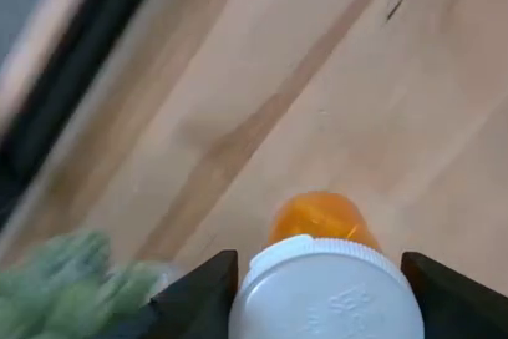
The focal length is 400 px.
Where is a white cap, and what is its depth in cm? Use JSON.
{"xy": [324, 329], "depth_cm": 9.0}
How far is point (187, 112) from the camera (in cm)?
21.7
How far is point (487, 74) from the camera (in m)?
0.205
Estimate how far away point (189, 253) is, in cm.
23.7
